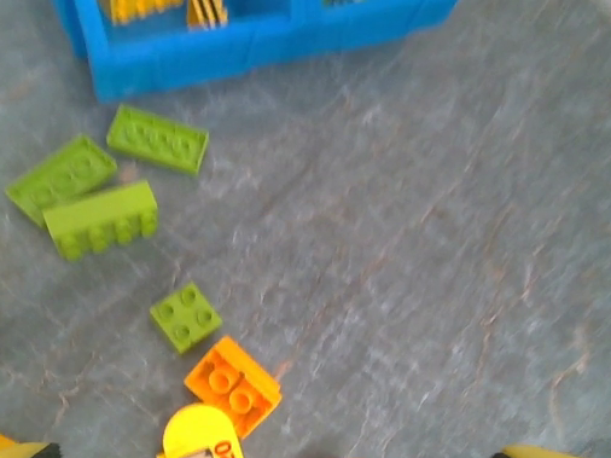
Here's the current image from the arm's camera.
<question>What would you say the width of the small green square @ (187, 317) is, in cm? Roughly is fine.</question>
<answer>3</answer>
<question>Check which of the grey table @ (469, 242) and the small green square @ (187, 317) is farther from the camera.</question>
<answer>grey table</answer>
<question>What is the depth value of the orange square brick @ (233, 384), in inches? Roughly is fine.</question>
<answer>11</answer>
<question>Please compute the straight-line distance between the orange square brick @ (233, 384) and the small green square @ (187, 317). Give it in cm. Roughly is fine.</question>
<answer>5</answer>
